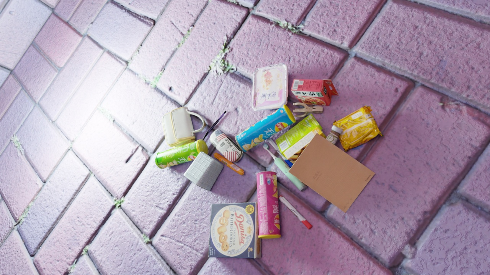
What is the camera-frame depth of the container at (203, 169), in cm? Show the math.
Edge pixels: (212, 157), (195, 184)
Actual size across the view ≈ 11.8 cm
Size in pixels = √((212 - 195)² + (184 - 157)²) = 32 px
Focal length ≈ 350 px
Distance from the camera = focal length × actual size / size in pixels = 350 × 11.8 / 32 = 129.1 cm
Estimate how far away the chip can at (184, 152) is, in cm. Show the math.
Edge pixels: (155, 162), (207, 146)
Actual size across the view ≈ 21.4 cm
Size in pixels = √((207 - 155)² + (162 - 146)²) = 54 px
Distance from the camera = focal length × actual size / size in pixels = 350 × 21.4 / 54 = 138.7 cm
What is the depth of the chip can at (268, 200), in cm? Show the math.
Edge pixels: (266, 171), (269, 238)
Actual size across the view ≈ 22.1 cm
Size in pixels = √((269 - 266)² + (238 - 171)²) = 67 px
Distance from the camera = focal length × actual size / size in pixels = 350 × 22.1 / 67 = 115.4 cm
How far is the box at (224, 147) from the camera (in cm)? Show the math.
Edge pixels: (212, 132), (239, 159)
Actual size across the view ≈ 14.4 cm
Size in pixels = √((239 - 212)² + (159 - 132)²) = 38 px
Distance from the camera = focal length × actual size / size in pixels = 350 × 14.4 / 38 = 132.6 cm
